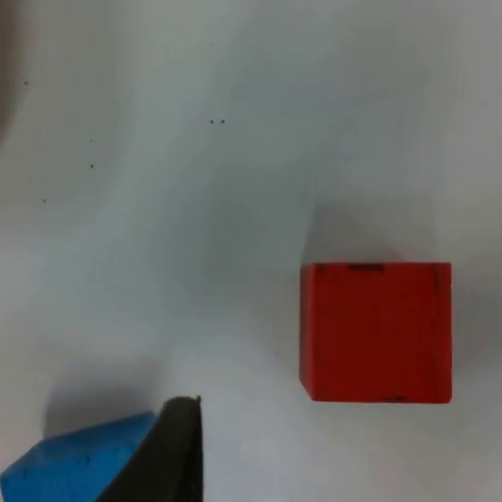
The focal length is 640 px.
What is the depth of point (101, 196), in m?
0.277
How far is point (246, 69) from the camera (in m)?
0.278
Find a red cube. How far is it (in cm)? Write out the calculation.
Pixel: (378, 333)
Edges: (375, 263), (375, 402)
Span in the image = 402 − 263 = 139 px
Physical span ≈ 4.9 cm
Distance from the camera = focal length × physical span / span in the image = 640 × 4.9 / 139 = 22.6 cm
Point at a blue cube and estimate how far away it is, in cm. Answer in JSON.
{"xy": [77, 472], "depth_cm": 22.5}
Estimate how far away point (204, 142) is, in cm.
27.7
